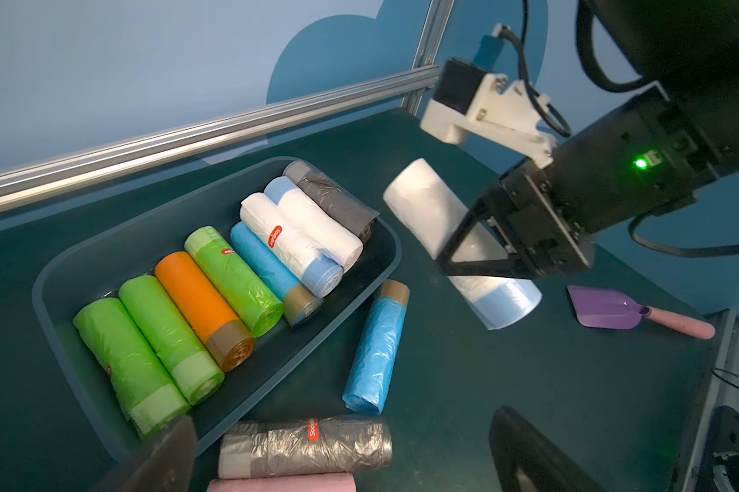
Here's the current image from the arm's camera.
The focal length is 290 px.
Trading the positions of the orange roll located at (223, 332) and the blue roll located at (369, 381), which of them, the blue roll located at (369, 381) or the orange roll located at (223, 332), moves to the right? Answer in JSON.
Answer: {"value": "the orange roll"}
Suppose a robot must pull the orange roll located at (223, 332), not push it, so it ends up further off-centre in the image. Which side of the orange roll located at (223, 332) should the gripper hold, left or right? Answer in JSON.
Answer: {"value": "left"}
